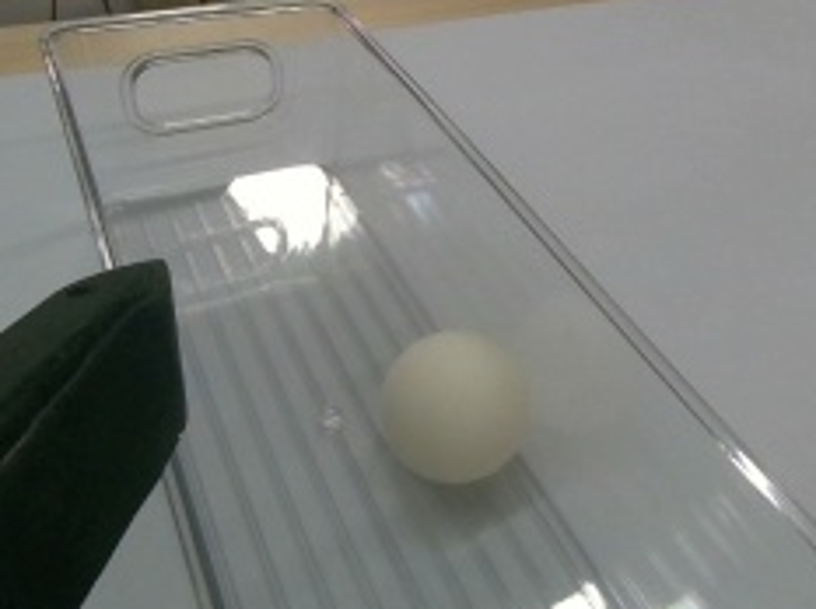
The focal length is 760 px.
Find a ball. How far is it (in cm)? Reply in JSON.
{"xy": [457, 404], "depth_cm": 19.2}
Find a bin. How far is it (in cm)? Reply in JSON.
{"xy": [225, 12], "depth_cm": 26.3}
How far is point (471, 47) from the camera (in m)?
0.419
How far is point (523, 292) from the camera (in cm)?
20.9
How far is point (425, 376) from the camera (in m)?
0.195
